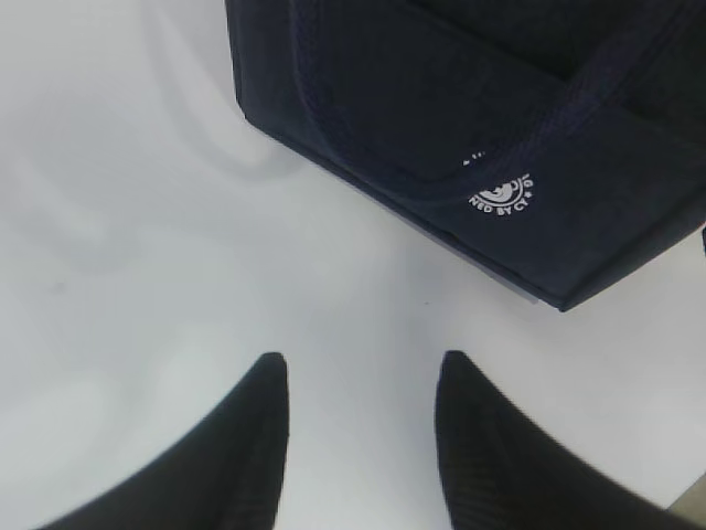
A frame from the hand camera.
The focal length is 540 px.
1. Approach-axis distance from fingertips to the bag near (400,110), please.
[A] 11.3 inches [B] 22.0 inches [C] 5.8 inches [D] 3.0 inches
[C]
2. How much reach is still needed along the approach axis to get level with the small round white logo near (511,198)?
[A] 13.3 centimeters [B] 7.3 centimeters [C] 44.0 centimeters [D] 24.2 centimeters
[A]
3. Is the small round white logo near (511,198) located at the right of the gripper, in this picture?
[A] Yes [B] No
[A]
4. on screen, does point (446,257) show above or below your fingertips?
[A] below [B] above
[B]
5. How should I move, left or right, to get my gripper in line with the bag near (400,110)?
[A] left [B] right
[B]
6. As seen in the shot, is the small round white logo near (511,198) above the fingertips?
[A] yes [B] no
[A]
